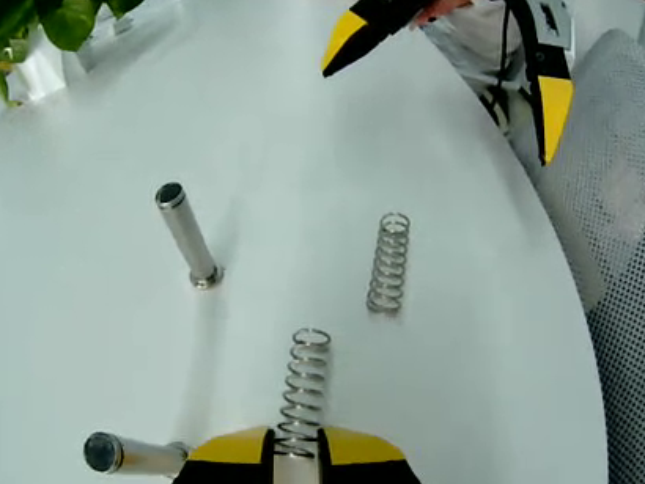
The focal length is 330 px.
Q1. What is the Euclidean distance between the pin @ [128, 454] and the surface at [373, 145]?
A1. They're about 22.1 centimetres apart.

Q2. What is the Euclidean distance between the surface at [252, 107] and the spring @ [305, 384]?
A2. They're about 22.2 centimetres apart.

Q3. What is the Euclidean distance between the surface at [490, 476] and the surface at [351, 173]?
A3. They're about 18.1 centimetres apart.

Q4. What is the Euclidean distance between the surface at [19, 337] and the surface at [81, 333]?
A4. They're about 5.2 centimetres apart.

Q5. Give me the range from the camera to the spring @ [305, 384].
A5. Maybe 12.5 centimetres.

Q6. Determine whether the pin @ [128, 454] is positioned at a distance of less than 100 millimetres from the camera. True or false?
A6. True.

